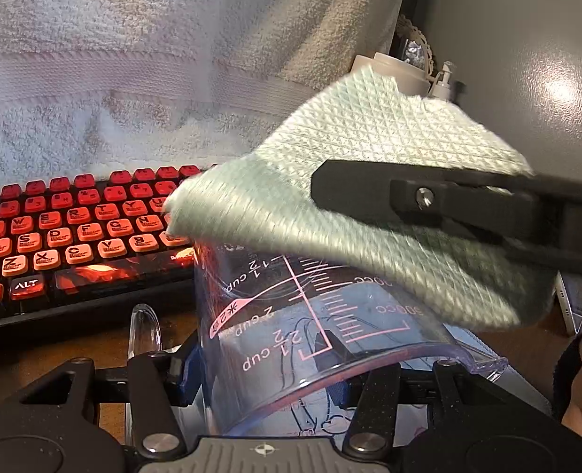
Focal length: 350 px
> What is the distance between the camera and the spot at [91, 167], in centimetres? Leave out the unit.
21.8
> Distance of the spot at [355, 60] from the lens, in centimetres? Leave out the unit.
34.7
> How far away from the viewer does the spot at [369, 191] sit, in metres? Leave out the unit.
0.099
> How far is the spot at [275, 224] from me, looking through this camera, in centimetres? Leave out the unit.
10.6
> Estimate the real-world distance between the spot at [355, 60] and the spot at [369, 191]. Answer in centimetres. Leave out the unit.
31.0
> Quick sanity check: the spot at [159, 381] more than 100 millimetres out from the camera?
no
